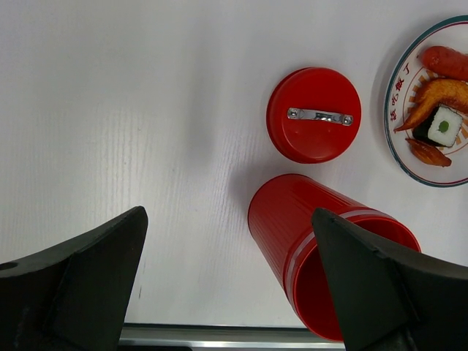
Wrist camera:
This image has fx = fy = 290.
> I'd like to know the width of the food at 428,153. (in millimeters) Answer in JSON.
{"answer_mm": 22}
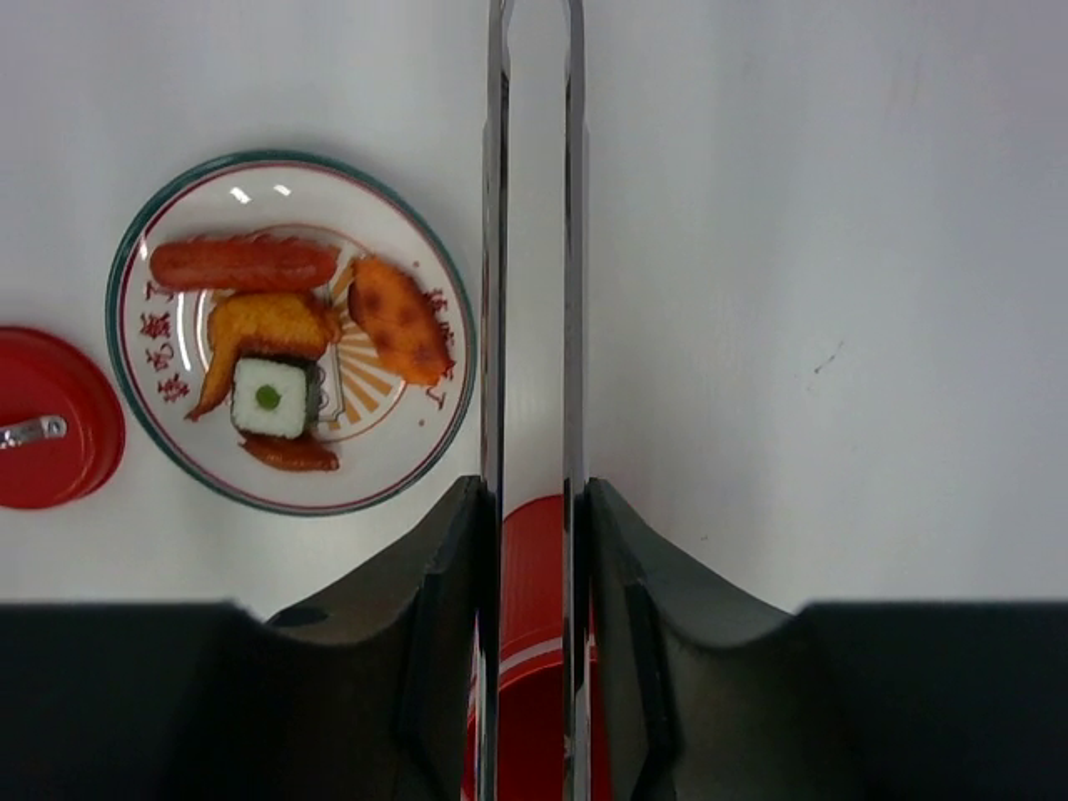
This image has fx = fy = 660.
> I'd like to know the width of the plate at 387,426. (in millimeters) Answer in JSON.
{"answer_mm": 198}
